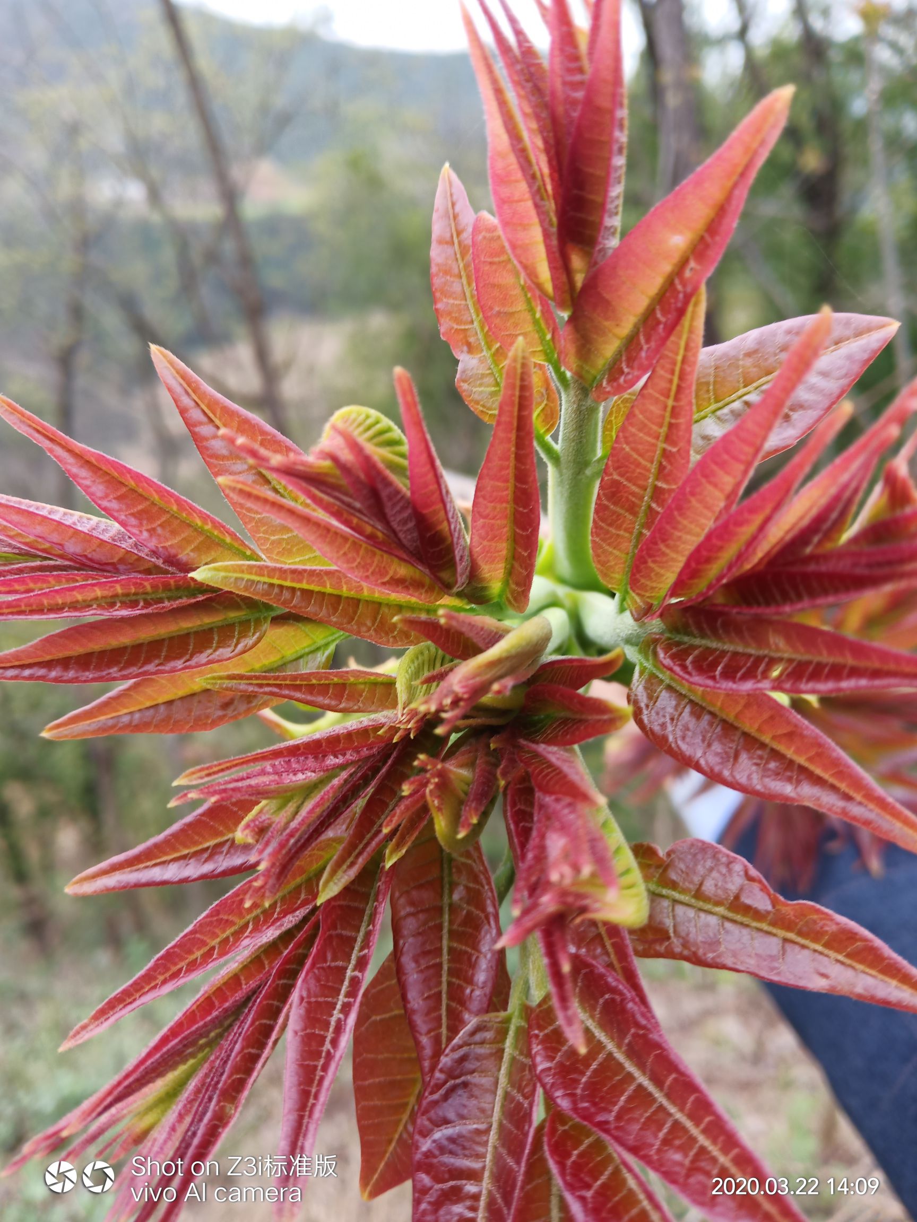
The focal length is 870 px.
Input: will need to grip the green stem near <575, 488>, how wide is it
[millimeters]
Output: 9 millimeters
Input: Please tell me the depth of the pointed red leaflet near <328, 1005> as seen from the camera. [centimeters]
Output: 14.7 centimeters
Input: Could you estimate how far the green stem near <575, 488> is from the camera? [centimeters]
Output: 17.3 centimeters
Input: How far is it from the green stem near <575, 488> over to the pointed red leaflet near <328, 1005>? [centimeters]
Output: 10.6 centimeters
